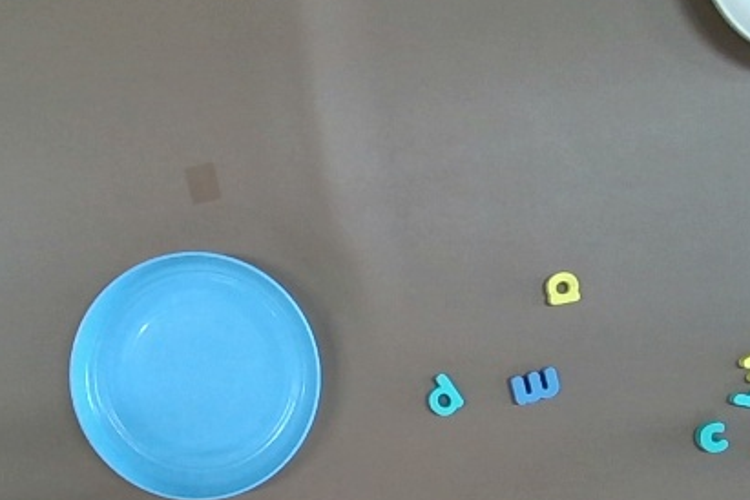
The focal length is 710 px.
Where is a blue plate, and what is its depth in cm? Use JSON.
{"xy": [196, 376], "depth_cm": 57.5}
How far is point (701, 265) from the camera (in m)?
0.566
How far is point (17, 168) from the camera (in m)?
0.567
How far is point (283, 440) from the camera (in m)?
0.570
